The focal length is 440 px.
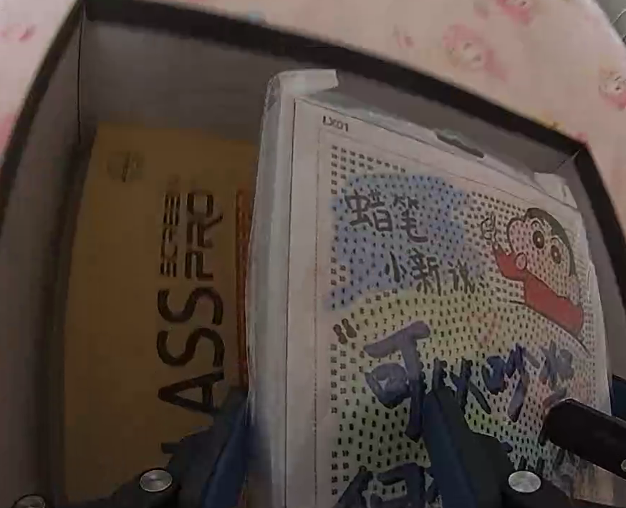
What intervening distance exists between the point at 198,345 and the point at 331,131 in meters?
0.094

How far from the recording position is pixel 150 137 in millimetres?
192

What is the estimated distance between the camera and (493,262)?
0.480ft

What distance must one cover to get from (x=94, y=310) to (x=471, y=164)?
0.154 metres

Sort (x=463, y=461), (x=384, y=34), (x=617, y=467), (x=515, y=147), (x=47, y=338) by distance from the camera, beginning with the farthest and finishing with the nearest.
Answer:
(x=384, y=34), (x=515, y=147), (x=47, y=338), (x=617, y=467), (x=463, y=461)

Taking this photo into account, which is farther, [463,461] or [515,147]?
[515,147]

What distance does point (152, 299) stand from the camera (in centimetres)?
16.4

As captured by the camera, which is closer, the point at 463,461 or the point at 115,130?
the point at 463,461

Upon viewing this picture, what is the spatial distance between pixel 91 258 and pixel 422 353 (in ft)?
0.429

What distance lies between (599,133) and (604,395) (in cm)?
35.0

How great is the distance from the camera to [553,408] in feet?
0.445

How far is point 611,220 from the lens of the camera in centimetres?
21.6

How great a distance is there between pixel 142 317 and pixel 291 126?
0.303ft

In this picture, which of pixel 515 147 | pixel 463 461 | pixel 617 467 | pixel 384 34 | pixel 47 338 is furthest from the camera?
pixel 384 34

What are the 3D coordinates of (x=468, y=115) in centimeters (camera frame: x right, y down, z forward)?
(7.6, -7.0, 20.2)

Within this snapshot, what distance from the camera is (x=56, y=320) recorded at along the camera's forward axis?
0.517 ft

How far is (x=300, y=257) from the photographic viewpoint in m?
0.112

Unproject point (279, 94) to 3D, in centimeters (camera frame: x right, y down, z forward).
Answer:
(-1.1, -4.9, 12.9)

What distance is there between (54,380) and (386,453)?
0.425ft

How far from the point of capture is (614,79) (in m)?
0.437

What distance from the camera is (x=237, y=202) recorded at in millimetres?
195

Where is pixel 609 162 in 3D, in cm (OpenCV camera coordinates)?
(30.6, -10.2, 37.7)

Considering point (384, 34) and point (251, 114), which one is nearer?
point (251, 114)
